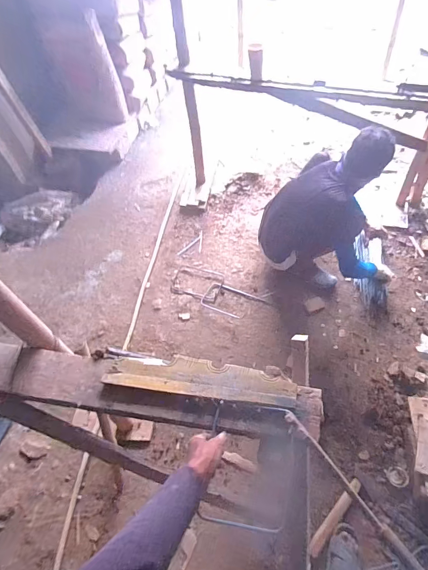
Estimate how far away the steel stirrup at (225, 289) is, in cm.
181.2
